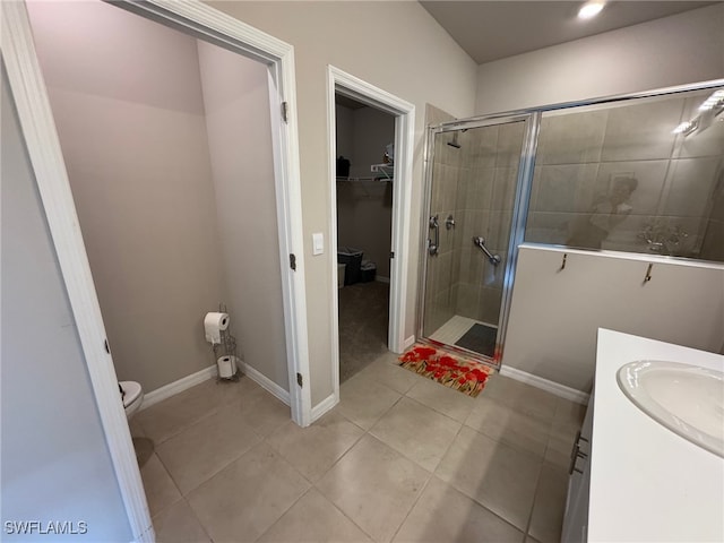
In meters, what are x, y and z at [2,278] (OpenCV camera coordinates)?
(-0.99, 0.02, 0.78)

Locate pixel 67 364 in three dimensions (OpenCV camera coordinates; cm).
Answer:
(-95, 30, 92)

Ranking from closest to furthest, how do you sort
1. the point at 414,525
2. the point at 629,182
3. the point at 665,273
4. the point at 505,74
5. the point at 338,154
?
the point at 414,525
the point at 665,273
the point at 629,182
the point at 505,74
the point at 338,154

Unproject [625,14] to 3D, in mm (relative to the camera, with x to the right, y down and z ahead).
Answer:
(1958, -1915, 2125)

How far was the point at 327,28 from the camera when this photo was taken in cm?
147

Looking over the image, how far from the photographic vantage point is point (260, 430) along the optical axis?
1778mm

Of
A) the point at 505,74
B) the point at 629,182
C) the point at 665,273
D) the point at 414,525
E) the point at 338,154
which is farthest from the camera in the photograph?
the point at 338,154

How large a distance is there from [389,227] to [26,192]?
13.1 ft

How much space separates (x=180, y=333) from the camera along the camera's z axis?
2076mm

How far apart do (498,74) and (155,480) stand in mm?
4172

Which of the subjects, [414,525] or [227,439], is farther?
[227,439]

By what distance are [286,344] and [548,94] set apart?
10.5 ft

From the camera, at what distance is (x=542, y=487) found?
4.69ft

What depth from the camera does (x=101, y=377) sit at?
0.97 m

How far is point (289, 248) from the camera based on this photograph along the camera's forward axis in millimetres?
1533

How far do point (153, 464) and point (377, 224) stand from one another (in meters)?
3.85

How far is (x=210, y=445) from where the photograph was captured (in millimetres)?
1676

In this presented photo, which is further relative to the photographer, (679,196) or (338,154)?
(338,154)

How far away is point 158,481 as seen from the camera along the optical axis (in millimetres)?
1460

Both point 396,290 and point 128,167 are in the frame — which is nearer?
point 128,167

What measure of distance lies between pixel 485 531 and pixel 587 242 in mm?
1855

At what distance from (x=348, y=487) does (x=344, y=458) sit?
0.53 feet

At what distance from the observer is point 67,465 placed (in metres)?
0.96
